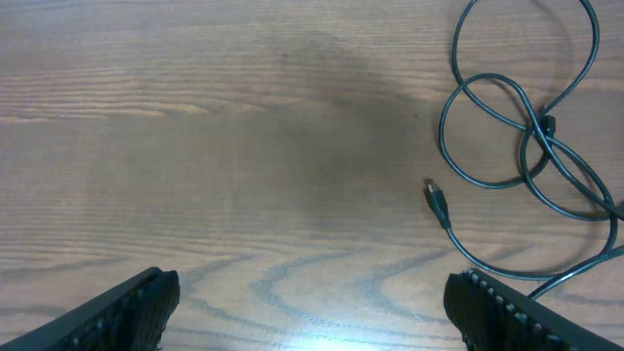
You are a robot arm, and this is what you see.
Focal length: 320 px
How far forward must the end effector still travel before its fingertips draw level with the small plug near (x=436, y=200)? No need to be exact. Tell me briefly.
Answer: About 23 centimetres, forward only.
Looking at the image, how far left or right of the fingertips is the small plug near (x=436, y=200)? No need to be exact. Tell me briefly.
Answer: Something like 13 centimetres right.
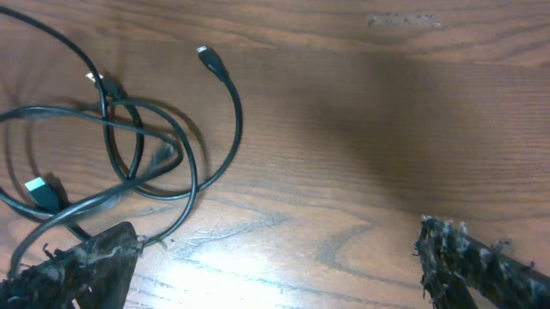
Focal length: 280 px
How far forward must the end effector still travel before its fingertips draw level with the small plug near (x=209, y=57)? No need to be exact. Tell me briefly.
Answer: About 25 centimetres, forward only.
Looking at the image, how far left or right of the fingertips is the small plug near (x=209, y=57)? No need to be exact. Tell me briefly.
Answer: Something like 7 centimetres left.
